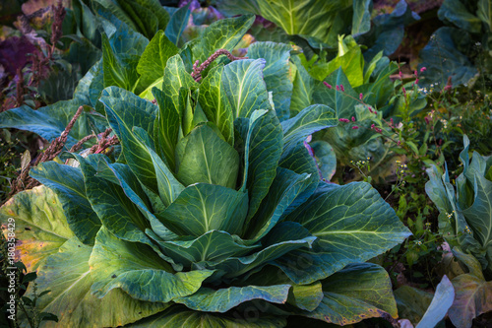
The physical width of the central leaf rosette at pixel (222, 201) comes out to 500 mm.
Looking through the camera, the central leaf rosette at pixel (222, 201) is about 883 mm away.
